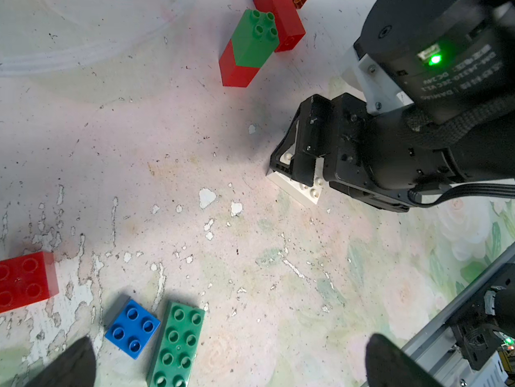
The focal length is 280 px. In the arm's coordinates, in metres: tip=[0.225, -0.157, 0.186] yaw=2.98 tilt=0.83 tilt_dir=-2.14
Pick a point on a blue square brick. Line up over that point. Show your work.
Blue square brick: pixel (133, 326)
Where the gripper would land: (153, 293)
Error right in the picture ≈ -0.017 m
Error up in the picture ≈ -0.022 m
Picture right, in the arm's axes = (cos(yaw), sin(yaw)) = (cos(2.98), sin(2.98)) = (-0.987, 0.161)
Picture up, in the arm's axes = (-sin(yaw), cos(yaw)) = (-0.161, -0.987)
Move = error right × picture right + error up × picture up = -0.017 × (-0.987, 0.161) + (-0.022) × (-0.161, -0.987) = (0.020, 0.019) m
Goal = tip + move = (0.225, -0.157) + (0.020, 0.019) = (0.245, -0.138) m
Length of the move = √(0.020² + 0.019²) = 0.028 m
Already lined up (within 0.02 m)? 0.028 ≥ 0.02, so no
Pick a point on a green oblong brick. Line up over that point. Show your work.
Green oblong brick: pixel (254, 39)
Where the gripper would land: (153, 293)
Error right in the picture ≈ 0.069 m
Error up in the picture ≈ 0.219 m
Picture right, in the arm's axes = (cos(yaw), sin(yaw)) = (cos(2.98), sin(2.98)) = (-0.987, 0.161)
Picture up, in the arm's axes = (-sin(yaw), cos(yaw)) = (-0.161, -0.987)
Move = error right × picture right + error up × picture up = 0.069 × (-0.987, 0.161) + 0.219 × (-0.161, -0.987) = (-0.103, -0.205) m
Goal = tip + move = (0.225, -0.157) + (-0.103, -0.205) = (0.122, -0.362) m
Length of the move = √((-0.103)² + (-0.205)²) = 0.229 m
Already lined up (within 0.02 m)? 0.229 ≥ 0.02, so no
